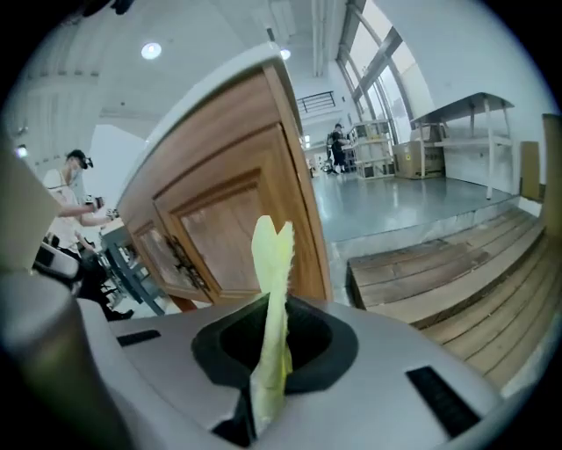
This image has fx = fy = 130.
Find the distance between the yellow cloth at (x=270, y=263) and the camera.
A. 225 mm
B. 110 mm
B
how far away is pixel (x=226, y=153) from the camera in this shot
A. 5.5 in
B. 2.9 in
A
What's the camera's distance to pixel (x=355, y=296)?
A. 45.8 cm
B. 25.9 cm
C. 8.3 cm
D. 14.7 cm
A
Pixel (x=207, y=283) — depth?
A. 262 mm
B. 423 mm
A
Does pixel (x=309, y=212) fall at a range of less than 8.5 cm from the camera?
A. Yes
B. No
B
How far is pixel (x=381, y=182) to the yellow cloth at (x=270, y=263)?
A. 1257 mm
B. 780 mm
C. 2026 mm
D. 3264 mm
C
